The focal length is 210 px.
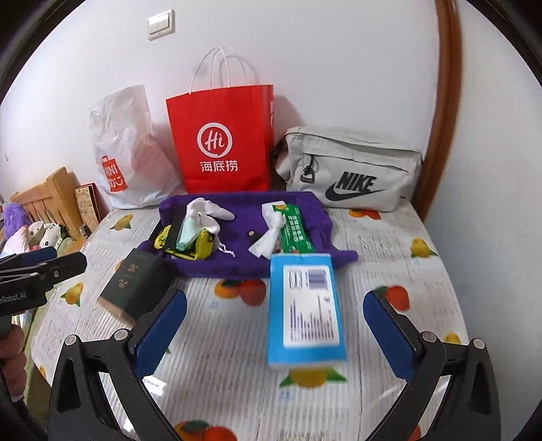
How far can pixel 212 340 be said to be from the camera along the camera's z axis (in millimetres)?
258

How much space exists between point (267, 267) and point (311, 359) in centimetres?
16.2

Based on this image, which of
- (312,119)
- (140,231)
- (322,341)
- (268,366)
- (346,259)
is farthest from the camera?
(312,119)

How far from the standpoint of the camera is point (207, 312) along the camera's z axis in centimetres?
29.1

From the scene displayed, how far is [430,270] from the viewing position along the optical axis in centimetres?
33.3

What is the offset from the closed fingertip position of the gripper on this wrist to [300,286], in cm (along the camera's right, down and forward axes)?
(3.1, 3.4, 13.1)

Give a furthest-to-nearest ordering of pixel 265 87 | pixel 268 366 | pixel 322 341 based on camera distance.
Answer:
pixel 265 87 > pixel 268 366 > pixel 322 341

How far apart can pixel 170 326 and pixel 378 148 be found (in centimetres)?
49.3

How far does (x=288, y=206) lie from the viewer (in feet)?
1.36

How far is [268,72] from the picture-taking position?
413 millimetres

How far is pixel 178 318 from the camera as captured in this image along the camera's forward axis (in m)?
0.09

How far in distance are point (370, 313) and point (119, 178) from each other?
1.833 ft

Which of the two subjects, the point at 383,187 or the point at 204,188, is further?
the point at 204,188

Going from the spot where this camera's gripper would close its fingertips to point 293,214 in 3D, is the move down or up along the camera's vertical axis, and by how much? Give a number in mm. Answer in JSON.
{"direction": "up", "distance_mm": 68}

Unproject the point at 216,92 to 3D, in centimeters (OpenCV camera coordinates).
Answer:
(-12.2, -28.7, 35.1)

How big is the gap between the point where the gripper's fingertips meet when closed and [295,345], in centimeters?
11.7

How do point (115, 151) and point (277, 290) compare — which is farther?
point (115, 151)

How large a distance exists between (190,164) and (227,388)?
18.63 inches

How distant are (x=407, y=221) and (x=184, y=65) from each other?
72.3 cm

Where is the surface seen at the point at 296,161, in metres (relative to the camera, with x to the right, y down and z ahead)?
(0.049, -0.159, 0.462)

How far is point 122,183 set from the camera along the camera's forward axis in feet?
1.35

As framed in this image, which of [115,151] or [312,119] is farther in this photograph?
[312,119]

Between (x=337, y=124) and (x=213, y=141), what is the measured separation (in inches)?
12.82

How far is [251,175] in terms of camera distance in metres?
0.47

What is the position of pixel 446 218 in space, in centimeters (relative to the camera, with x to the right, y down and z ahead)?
(51.3, -3.7, 47.1)

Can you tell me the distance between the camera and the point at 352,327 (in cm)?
26.8

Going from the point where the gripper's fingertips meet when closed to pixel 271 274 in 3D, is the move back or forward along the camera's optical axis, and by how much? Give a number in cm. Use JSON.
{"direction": "forward", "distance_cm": 14.7}
